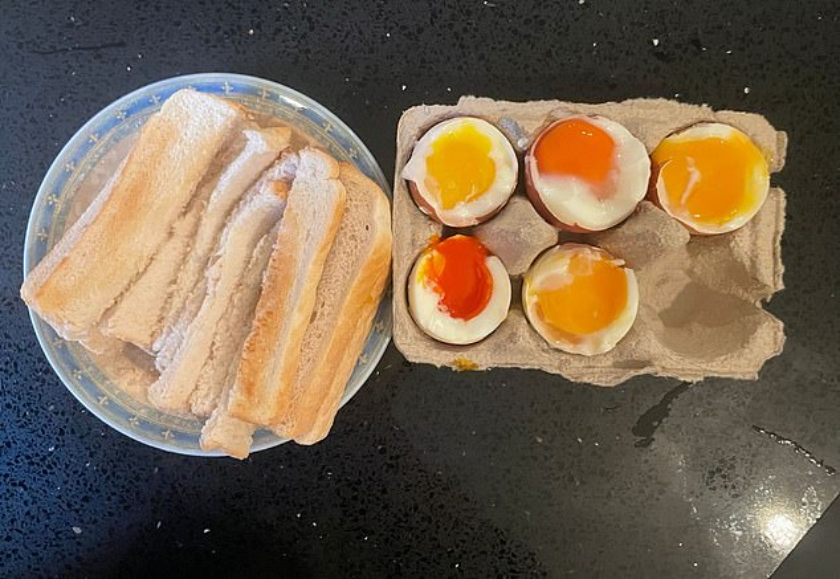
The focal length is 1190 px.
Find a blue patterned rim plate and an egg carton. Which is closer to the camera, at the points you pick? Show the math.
Blue patterned rim plate: pixel (88, 160), depth ≈ 48.9 cm
Egg carton: pixel (651, 243), depth ≈ 44.4 cm
Comparison: 44.4 < 48.9
Closer to the camera: egg carton
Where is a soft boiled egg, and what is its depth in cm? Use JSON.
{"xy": [586, 174], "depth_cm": 44.3}
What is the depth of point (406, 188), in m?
0.452
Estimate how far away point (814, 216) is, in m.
0.519
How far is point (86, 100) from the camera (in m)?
0.523
